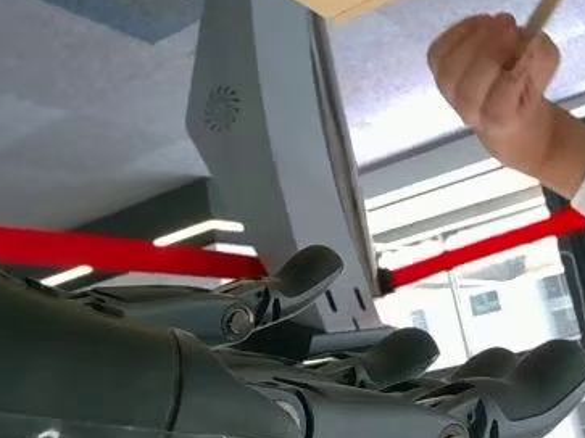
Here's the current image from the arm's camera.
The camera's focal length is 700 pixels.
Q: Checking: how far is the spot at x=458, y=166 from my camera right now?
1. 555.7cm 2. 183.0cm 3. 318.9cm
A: 3.
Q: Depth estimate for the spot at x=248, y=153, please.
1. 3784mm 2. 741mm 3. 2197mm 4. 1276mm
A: 4.
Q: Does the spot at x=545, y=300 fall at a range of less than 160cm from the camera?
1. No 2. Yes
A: 1.
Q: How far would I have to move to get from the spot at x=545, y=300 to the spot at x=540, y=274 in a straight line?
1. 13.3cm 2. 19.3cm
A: 1.
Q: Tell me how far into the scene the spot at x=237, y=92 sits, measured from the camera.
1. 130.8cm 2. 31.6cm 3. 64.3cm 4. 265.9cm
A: 1.
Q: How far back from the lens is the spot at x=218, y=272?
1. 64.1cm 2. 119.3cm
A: 2.
